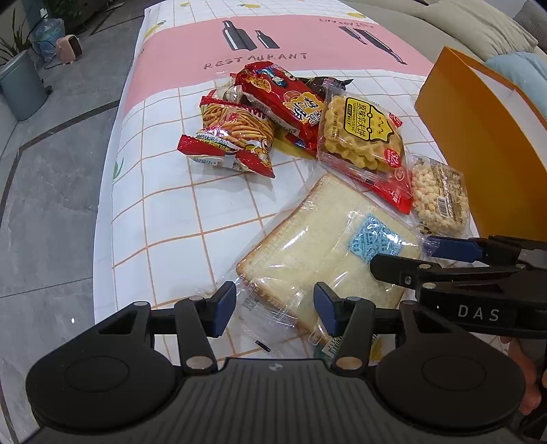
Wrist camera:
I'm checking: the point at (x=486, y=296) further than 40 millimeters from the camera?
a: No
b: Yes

b

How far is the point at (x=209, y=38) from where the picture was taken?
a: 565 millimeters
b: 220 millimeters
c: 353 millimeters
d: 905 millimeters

c

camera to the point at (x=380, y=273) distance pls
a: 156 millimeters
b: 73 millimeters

a

